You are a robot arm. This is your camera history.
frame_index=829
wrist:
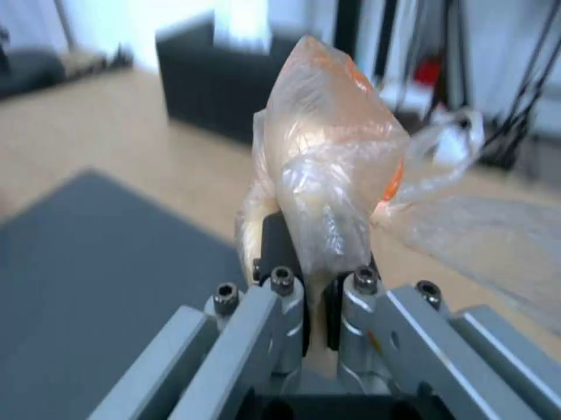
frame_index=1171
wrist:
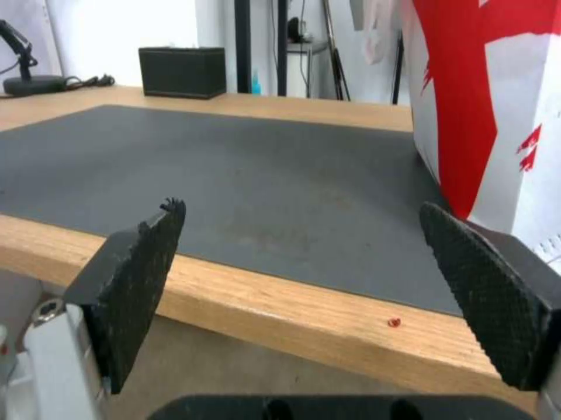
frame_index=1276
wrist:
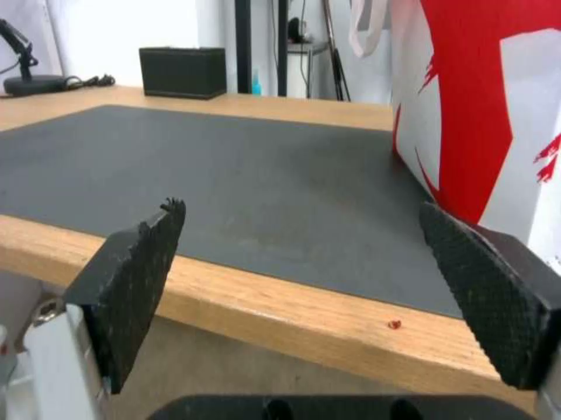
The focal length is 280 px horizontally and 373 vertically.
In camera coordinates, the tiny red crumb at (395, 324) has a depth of 20.2 cm.
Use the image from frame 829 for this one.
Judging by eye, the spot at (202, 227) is 29.1 cm from the camera.
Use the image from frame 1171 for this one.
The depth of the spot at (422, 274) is 23.3 cm.
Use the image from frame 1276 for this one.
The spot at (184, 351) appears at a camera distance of 118.1 cm.
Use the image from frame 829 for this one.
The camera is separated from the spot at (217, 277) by 25.0 cm.
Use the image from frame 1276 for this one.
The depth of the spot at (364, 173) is 39.1 cm.
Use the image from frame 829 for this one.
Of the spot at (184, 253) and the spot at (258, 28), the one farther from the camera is the spot at (258, 28).
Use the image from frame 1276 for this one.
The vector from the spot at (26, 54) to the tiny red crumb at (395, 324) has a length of 109.3 cm.
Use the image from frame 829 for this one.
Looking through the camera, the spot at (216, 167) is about 36.1 cm away.
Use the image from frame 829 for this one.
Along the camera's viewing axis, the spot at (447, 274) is 25.6 cm out.
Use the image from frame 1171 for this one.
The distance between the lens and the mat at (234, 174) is 37.6 cm.
